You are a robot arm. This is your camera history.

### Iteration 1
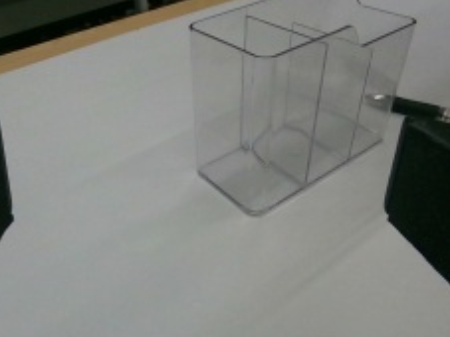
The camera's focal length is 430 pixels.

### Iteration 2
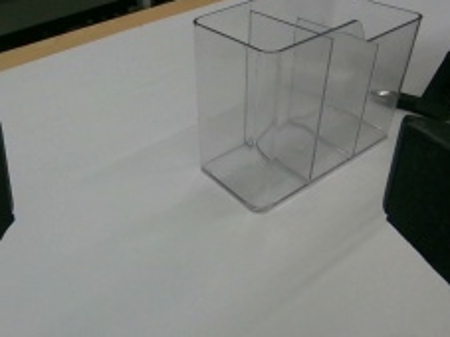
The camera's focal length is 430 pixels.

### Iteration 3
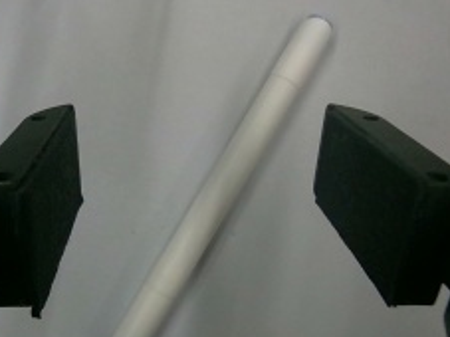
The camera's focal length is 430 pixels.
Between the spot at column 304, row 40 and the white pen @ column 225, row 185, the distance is 6 cm.
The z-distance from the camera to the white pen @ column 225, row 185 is 17 cm.
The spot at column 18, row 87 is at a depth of 17 cm.
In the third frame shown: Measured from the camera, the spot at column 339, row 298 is 17 cm away.
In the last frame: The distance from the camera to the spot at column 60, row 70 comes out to 18 cm.
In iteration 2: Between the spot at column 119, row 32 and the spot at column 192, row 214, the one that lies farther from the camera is the spot at column 119, row 32.
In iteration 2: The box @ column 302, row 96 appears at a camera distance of 23 cm.
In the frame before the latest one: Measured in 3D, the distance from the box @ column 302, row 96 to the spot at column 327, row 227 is 8 cm.
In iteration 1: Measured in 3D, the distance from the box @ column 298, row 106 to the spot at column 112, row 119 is 18 cm.
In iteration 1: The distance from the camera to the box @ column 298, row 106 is 23 cm.
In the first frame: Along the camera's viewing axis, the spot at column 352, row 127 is 28 cm out.
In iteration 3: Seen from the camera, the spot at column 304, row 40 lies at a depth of 17 cm.
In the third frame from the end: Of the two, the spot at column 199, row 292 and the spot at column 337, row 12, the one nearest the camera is the spot at column 199, row 292.
